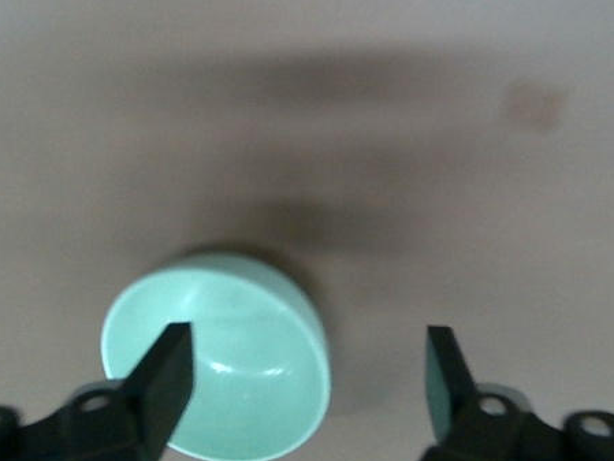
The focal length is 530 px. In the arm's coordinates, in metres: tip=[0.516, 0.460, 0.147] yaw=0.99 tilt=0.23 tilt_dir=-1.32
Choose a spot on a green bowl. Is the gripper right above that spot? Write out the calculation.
Green bowl: at (260, 391)
Where the gripper would land: (366, 184)
Error right in the image ~ -0.063 m
Error up in the image ~ -0.129 m
Image right, in the arm's axes = (cos(yaw), sin(yaw)) = (cos(0.99), sin(0.99)) = (0.549, 0.836)
Image up, in the arm's axes = (-sin(yaw), cos(yaw)) = (-0.836, 0.549)
Move = error right * image right + error up * image up = -0.063 * (0.549, 0.836) + (-0.129) * (-0.836, 0.549) = (0.073, -0.123) m
Target = tip + move = (0.516, 0.460) + (0.073, -0.123) = (0.589, 0.337) m
Length of the move = sqrt(0.073**2 + (-0.123)**2) = 0.143 m
Lined up (within 0.02 m)? 0.143 >= 0.02, so no
